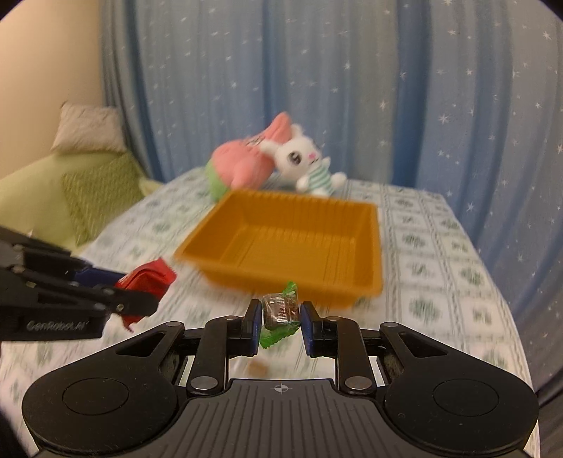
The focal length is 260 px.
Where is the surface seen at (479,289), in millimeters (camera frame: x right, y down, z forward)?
(328, 76, 341)

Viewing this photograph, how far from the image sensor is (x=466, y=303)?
0.32 m

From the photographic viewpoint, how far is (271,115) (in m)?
0.90

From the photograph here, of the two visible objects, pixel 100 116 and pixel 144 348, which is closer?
pixel 144 348

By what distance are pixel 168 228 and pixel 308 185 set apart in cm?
31.0

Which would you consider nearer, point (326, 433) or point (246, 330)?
point (326, 433)

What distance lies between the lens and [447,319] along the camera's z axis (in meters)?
0.31

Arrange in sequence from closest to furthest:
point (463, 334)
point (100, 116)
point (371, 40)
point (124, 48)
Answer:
point (463, 334) → point (371, 40) → point (124, 48) → point (100, 116)

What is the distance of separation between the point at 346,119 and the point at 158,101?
3.158 feet

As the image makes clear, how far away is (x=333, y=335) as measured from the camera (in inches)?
3.66

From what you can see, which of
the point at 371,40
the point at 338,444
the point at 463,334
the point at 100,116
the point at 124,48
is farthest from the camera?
the point at 100,116

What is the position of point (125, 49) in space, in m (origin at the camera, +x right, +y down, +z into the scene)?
(-0.818, -1.023, 0.919)

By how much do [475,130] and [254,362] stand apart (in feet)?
2.53

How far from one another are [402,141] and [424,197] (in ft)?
0.60

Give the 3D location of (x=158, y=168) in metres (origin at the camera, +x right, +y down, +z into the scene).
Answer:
(-0.699, -0.427, 1.348)

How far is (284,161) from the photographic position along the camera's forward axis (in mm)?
531

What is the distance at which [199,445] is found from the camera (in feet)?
0.12

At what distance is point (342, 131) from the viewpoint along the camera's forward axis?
2.525ft

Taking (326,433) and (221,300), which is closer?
(326,433)

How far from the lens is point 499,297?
0.32 metres

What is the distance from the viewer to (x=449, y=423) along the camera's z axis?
0.121ft

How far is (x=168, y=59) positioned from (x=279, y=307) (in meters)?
1.31

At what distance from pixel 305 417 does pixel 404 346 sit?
42mm
